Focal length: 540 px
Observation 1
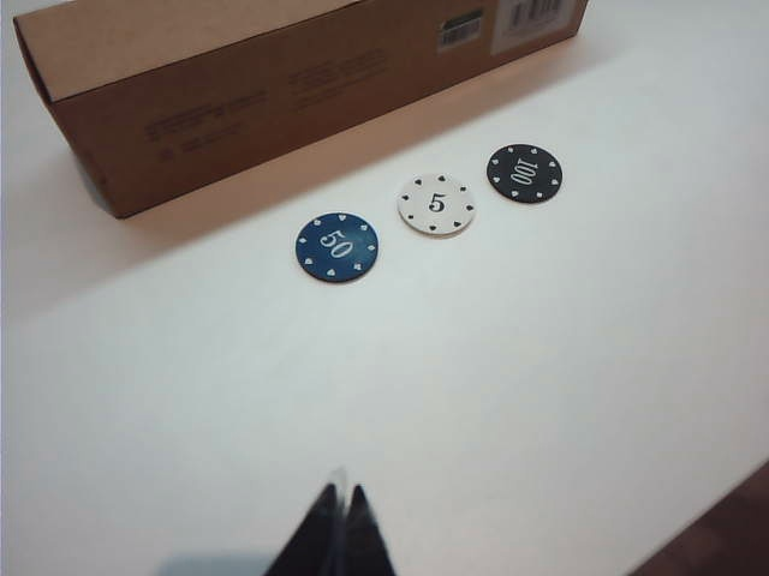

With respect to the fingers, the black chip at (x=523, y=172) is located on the right.
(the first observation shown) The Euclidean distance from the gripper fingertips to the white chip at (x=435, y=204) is 7.6 in.
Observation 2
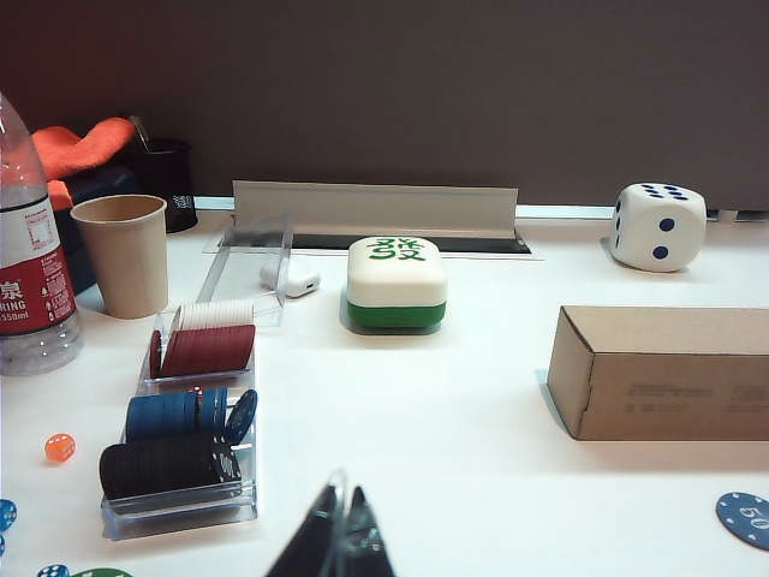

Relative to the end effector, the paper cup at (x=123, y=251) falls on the left.
